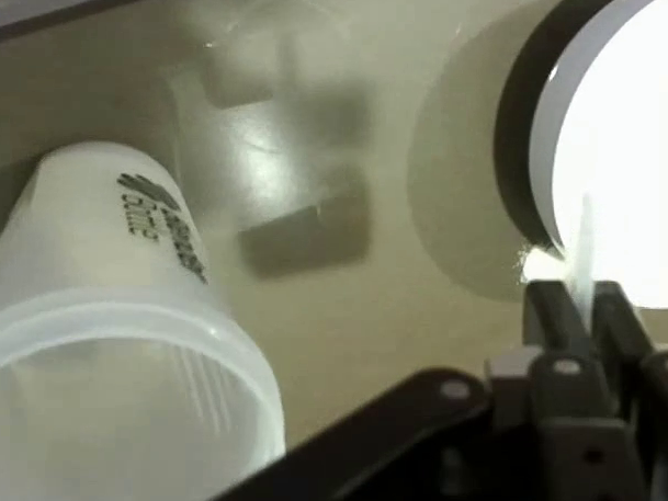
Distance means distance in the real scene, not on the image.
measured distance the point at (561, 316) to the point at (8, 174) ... 0.28m
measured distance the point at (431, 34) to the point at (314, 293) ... 0.14m
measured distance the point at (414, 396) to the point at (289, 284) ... 0.29m
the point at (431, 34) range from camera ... 0.38m
